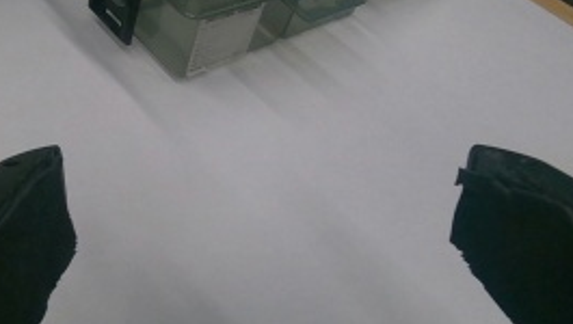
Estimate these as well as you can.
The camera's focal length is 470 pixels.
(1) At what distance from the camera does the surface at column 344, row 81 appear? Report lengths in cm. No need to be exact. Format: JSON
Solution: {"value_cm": 23}
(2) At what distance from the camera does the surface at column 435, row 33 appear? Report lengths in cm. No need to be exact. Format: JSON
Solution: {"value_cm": 29}
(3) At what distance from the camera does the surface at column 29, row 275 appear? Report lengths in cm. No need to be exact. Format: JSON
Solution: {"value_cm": 7}
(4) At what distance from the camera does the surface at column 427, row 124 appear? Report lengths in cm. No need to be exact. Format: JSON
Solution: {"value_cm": 23}
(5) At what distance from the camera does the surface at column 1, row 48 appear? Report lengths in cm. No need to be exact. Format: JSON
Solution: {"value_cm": 16}
